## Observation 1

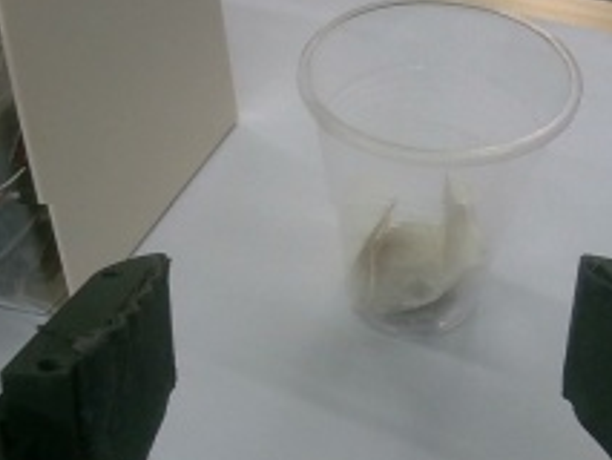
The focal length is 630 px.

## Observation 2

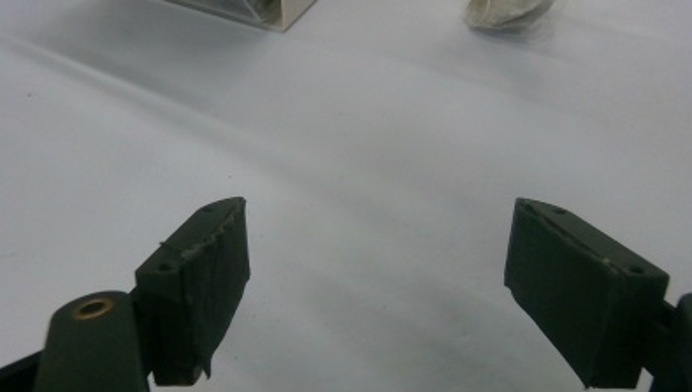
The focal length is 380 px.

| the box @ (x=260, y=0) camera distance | 0.195 metres |
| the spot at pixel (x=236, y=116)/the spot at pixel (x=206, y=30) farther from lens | the spot at pixel (x=206, y=30) |
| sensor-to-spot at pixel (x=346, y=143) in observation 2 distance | 0.164 metres |
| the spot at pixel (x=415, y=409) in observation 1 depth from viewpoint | 0.199 metres |
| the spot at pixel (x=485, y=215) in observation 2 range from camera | 0.144 metres |
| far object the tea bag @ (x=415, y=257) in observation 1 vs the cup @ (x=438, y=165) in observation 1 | the tea bag |
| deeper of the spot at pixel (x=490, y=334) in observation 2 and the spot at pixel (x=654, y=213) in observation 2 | the spot at pixel (x=654, y=213) in observation 2 |
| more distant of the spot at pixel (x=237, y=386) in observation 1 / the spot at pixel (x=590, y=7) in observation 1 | the spot at pixel (x=590, y=7) in observation 1 |
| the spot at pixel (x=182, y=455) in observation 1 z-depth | 0.192 metres |
